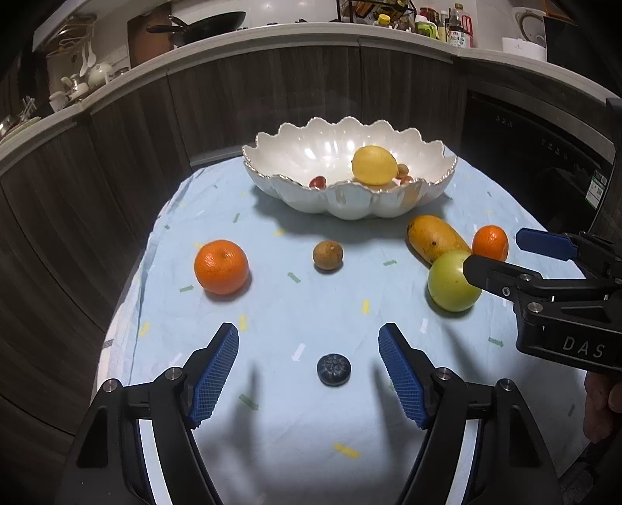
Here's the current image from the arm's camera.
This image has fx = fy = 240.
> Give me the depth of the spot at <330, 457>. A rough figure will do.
approx. 10 cm
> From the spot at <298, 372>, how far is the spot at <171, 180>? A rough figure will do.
approx. 83 cm
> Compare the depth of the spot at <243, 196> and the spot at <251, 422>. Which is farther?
the spot at <243, 196>
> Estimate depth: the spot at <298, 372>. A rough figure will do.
approx. 15 cm
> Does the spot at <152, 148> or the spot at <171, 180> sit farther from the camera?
the spot at <171, 180>
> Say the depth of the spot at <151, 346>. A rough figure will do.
approx. 16 cm
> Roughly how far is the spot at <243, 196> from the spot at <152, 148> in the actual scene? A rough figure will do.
approx. 61 cm
